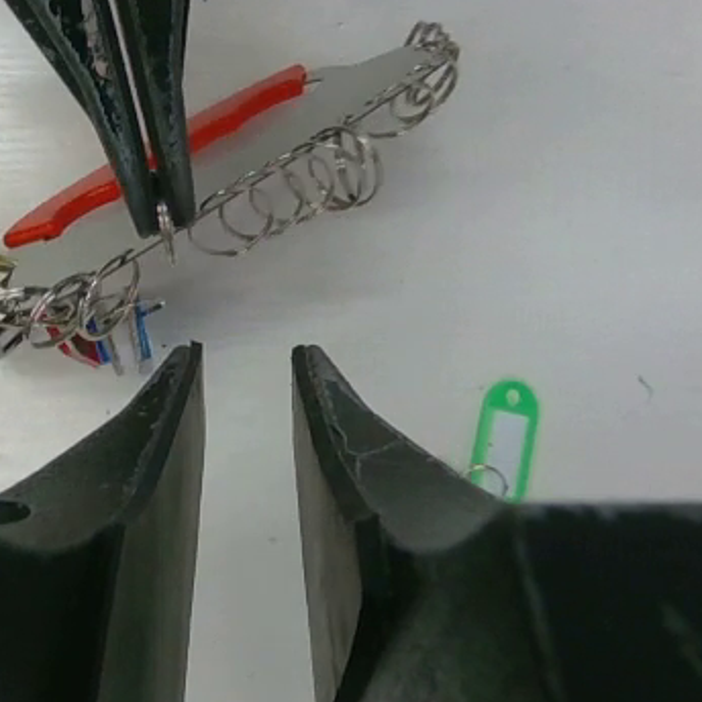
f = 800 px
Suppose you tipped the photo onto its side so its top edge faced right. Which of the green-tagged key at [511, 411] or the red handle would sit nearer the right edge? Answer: the red handle
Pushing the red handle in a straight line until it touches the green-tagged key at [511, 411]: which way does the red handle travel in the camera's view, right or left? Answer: right
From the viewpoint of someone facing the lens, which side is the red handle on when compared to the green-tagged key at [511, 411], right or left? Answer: right
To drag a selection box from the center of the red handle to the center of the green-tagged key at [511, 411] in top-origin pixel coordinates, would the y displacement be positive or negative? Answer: positive
